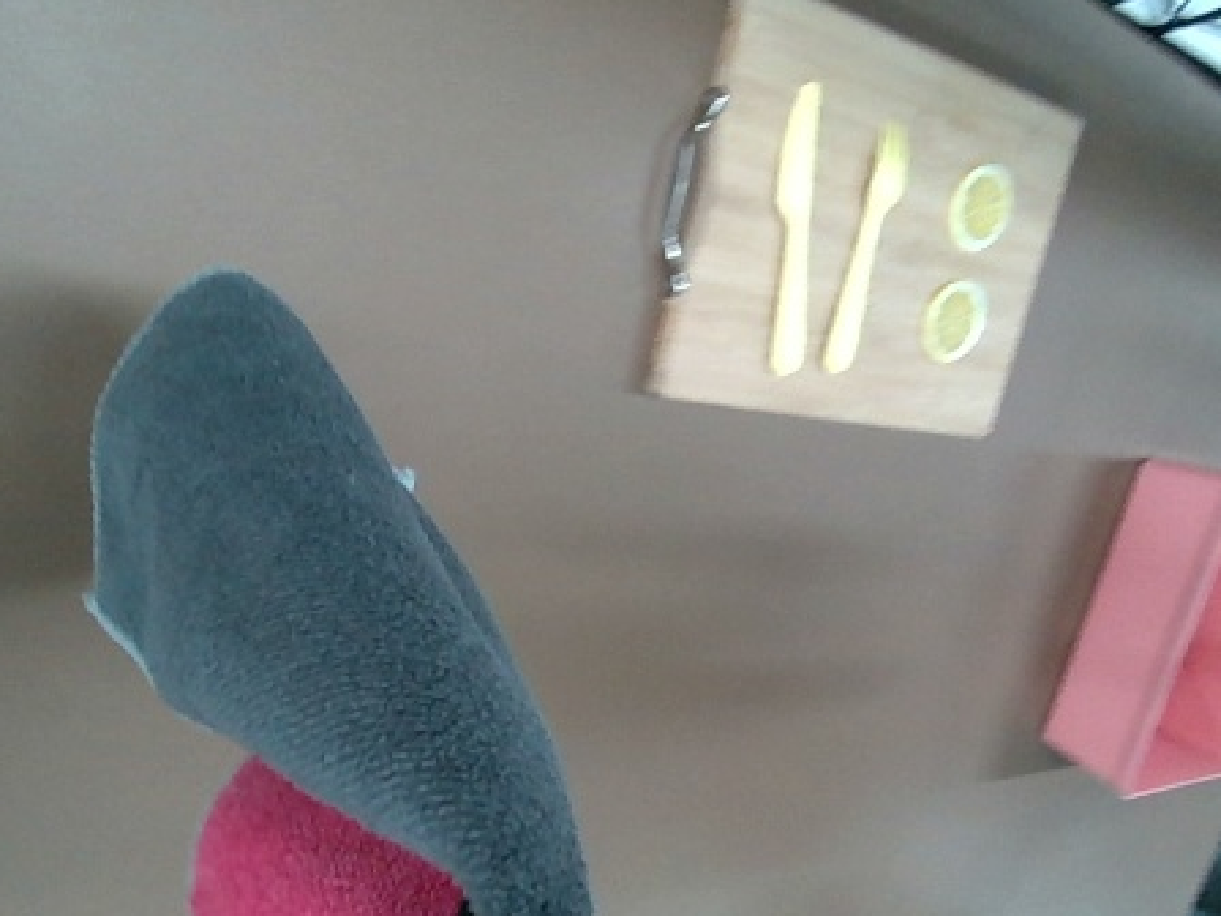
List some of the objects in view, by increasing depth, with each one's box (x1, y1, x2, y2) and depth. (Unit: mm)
1. yellow knife: [769, 82, 823, 376]; 632 mm
2. yellow fork: [823, 123, 910, 373]; 668 mm
3. lemon slice: [948, 164, 1014, 254]; 726 mm
4. lemon slice: [921, 281, 987, 363]; 756 mm

